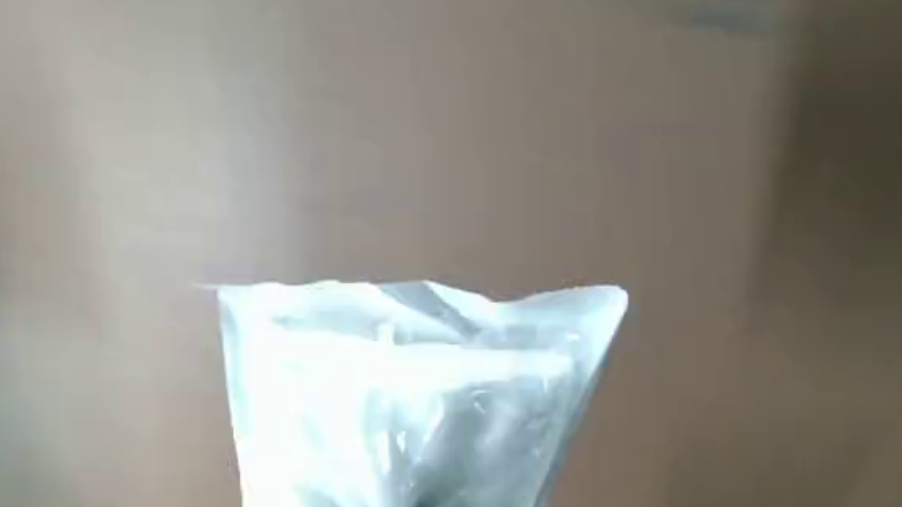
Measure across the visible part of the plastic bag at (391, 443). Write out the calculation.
Real size ≈ 11.3 cm
Endpoints: (238, 446), (568, 441)
Apparent size = √((568 − 238)² + (446 − 441)²) = 330 px
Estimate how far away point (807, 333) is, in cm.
26.6
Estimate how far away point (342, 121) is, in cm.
27.9
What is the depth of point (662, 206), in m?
0.259
